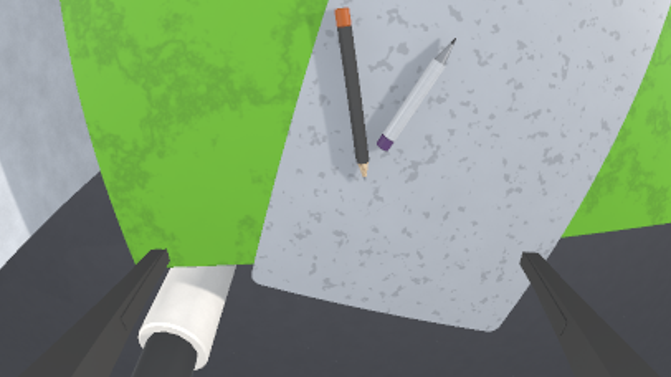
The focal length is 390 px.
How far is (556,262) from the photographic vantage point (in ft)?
4.076

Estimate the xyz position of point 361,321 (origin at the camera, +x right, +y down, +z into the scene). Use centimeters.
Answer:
(9.3, 47.8, 134.6)

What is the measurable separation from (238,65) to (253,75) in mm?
14

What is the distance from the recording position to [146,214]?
34.6cm

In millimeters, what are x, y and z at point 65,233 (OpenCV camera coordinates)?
(-981, 152, 1174)

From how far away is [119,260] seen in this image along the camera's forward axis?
1.223 metres

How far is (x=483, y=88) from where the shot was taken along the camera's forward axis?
11.63 inches

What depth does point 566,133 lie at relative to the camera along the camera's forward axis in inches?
12.24

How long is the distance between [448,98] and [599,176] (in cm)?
18.5

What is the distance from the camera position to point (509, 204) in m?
0.344

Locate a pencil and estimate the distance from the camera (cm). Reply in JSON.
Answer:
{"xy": [352, 88], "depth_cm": 28.7}

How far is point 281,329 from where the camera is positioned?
53.72 inches

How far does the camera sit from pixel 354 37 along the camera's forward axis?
0.915ft

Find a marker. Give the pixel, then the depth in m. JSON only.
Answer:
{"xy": [414, 98], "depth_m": 0.289}

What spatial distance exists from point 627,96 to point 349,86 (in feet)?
0.874
